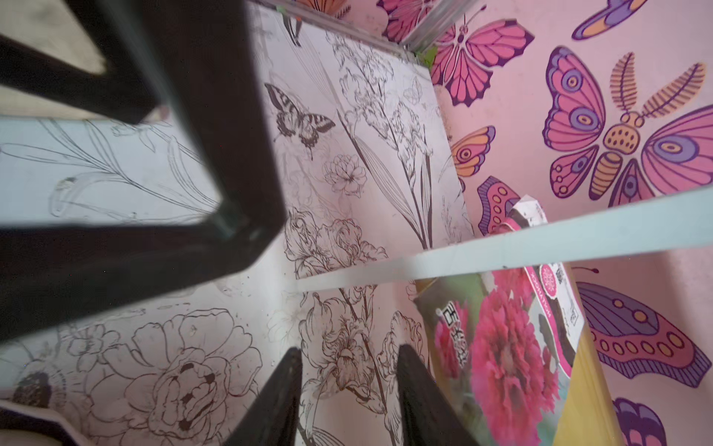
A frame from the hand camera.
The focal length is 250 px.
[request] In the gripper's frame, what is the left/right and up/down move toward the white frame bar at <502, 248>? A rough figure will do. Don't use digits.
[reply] right: five centimetres and up: four centimetres
